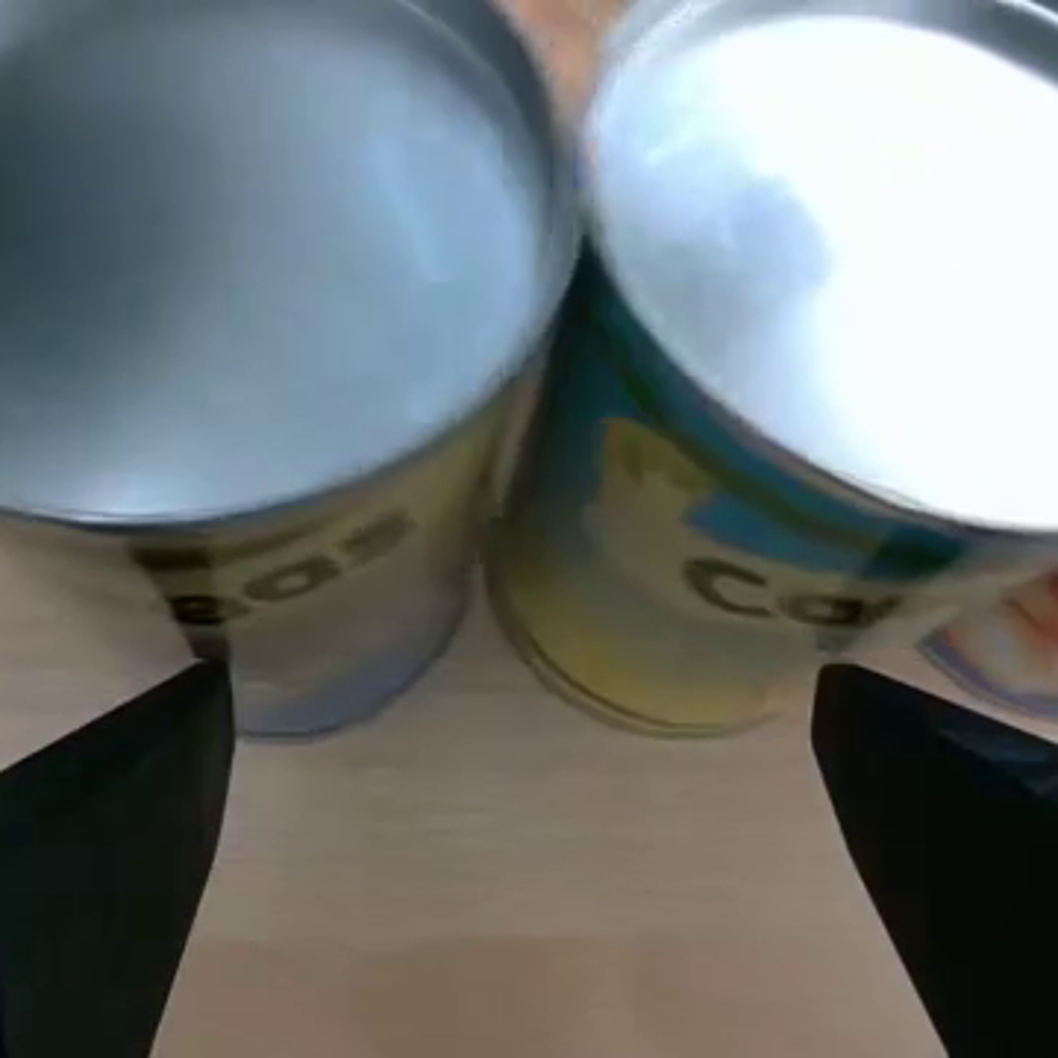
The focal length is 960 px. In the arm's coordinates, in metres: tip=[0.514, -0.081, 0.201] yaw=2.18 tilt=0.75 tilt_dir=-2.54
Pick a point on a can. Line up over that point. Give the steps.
Can: pixel (166, 236)
Spot straight below the gripper: (506, 779)
Error right in the picture ≈ -0.037 m
Error up in the picture ≈ 0.037 m
Picture right, in the arm's axes = (cos(yaw), sin(yaw)) = (cos(2.18), sin(2.18)) = (-0.572, 0.820)
Picture up, in the arm's axes = (-sin(yaw), cos(yaw)) = (-0.820, -0.572)
Move = error right × picture right + error up × picture up = -0.037 × (-0.572, 0.820) + 0.037 × (-0.820, -0.572) = (-0.009, -0.052) m
New position = tip + move = (0.514, -0.081) + (-0.009, -0.052) = (0.505, -0.133) m
Distance to move = √((-0.009)² + (-0.052)²) = 0.053 m
Lined up to begin with (within 0.02 m)? 0.053 ≥ 0.02, so no
